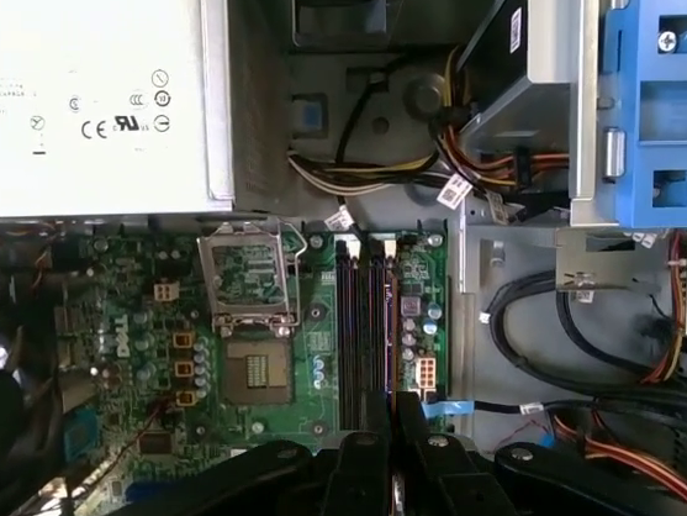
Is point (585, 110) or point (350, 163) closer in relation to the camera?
point (585, 110)

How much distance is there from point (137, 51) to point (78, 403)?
0.237 meters

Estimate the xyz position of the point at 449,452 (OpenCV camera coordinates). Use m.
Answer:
(0.024, 0.044, 0.109)

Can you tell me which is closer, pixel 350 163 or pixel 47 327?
pixel 47 327

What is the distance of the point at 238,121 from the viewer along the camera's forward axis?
0.534 ft

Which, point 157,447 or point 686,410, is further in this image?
point 157,447

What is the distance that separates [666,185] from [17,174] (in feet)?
0.653

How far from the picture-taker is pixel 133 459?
31.2 centimetres

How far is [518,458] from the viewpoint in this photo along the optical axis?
0.104 metres

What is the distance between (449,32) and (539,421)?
9.61 inches

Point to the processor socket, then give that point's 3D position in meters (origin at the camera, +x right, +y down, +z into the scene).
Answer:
(252, 317), at (-0.055, 0.036, 0.297)

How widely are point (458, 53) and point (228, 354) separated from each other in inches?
8.63

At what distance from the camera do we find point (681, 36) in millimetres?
139

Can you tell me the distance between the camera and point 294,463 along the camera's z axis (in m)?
0.102

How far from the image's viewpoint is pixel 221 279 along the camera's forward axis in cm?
29.0

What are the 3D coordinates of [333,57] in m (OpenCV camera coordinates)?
(-0.006, -0.122, 0.300)

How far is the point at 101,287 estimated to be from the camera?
0.304m

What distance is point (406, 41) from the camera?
0.279 metres
